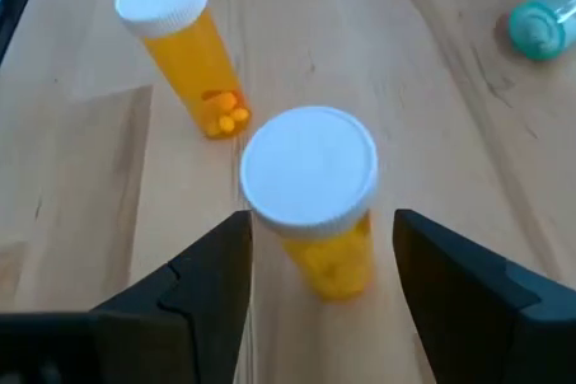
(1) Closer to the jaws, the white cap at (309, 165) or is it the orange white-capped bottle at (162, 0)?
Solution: the white cap
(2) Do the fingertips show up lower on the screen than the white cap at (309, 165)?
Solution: yes
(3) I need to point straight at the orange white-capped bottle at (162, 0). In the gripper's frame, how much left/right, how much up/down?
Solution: 47 mm to the left; 56 mm up
